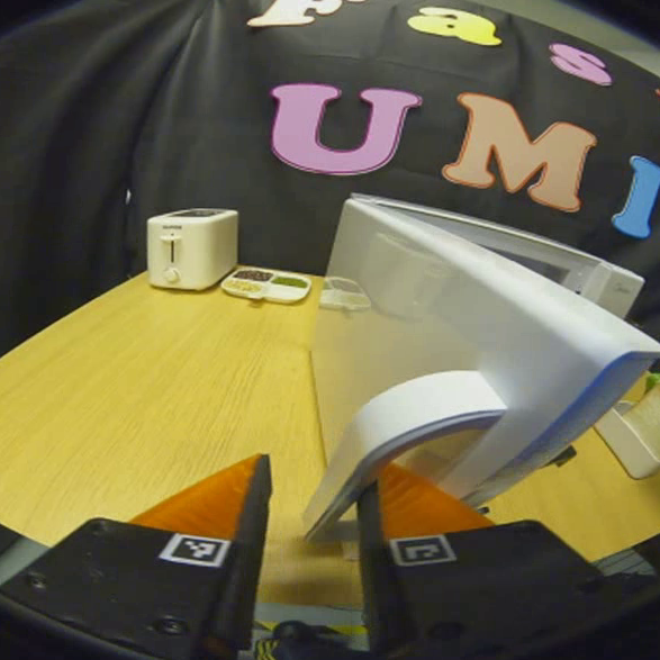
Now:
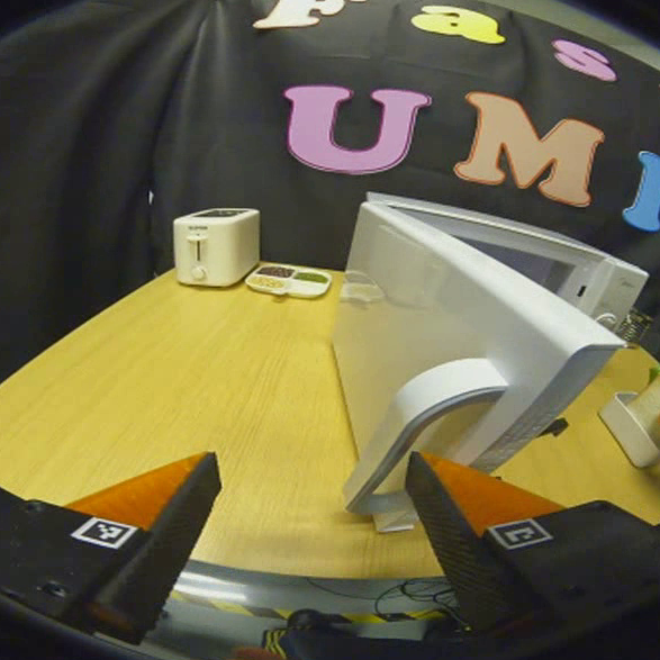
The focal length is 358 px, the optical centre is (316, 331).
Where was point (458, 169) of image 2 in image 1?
[446, 171]
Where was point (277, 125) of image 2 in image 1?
[261, 124]
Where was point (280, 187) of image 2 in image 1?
[260, 187]
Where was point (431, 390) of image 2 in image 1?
[435, 410]
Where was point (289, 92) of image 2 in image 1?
[276, 91]
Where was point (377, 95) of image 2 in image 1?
[366, 94]
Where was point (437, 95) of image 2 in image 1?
[428, 95]
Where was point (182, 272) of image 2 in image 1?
[155, 274]
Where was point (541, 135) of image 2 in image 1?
[532, 138]
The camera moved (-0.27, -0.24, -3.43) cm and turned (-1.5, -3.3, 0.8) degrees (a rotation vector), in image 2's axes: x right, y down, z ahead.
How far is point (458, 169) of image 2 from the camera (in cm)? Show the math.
Same point in image 1: (446, 171)
Lens distortion: too large to triangulate
Depth by eye ≈ 66.5 cm
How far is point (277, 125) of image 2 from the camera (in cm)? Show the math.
Same point in image 1: (261, 124)
Lens distortion: too large to triangulate
Depth by eye ≈ 66.5 cm
